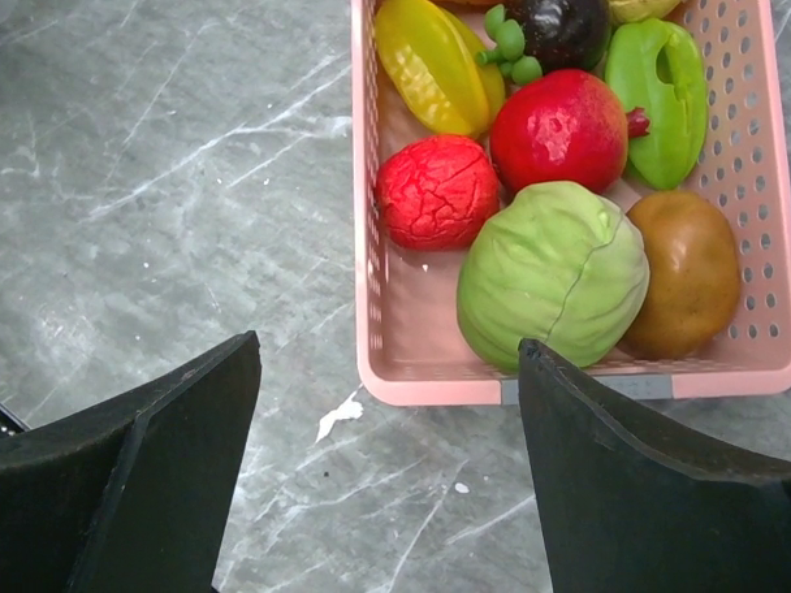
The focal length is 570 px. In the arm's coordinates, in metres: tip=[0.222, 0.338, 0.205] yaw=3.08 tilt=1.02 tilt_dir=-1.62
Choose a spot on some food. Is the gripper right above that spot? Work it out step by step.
Food: at (553, 268)
Where the gripper would land: (407, 356)
Gap right in the picture ≈ 0.065 m
Gap up in the picture ≈ 0.036 m
Picture right, in the arm's axes = (cos(yaw), sin(yaw)) = (cos(3.08), sin(3.08)) = (-0.998, 0.062)
Picture up, in the arm's axes = (-sin(yaw), cos(yaw)) = (-0.062, -0.998)
Move = gap right * picture right + gap up * picture up = 0.065 * (-0.998, 0.062) + 0.036 * (-0.062, -0.998) = (-0.067, -0.032) m
New position = tip + move = (0.222, 0.338) + (-0.067, -0.032) = (0.155, 0.306) m
Distance to move = sqrt((-0.067)^2 + (-0.032)^2) = 0.074 m
Lined up (within 0.02 m)? 0.074 >= 0.02, so no
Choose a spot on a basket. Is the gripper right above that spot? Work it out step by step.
Basket: at (437, 390)
Where the gripper would land: (407, 356)
Gap right in the picture ≈ 0.016 m
Gap up in the picture ≈ -0.016 m
Picture right, in the arm's axes = (cos(yaw), sin(yaw)) = (cos(3.08), sin(3.08)) = (-0.998, 0.062)
Picture up, in the arm's axes = (-sin(yaw), cos(yaw)) = (-0.062, -0.998)
Move = gap right * picture right + gap up * picture up = 0.016 * (-0.998, 0.062) + (-0.016) * (-0.062, -0.998) = (-0.015, 0.017) m
New position = tip + move = (0.222, 0.338) + (-0.015, 0.017) = (0.207, 0.355) m
Distance to move = sqrt((-0.015)^2 + 0.017^2) = 0.023 m
Lined up (within 0.02 m)? 0.023 >= 0.02, so no
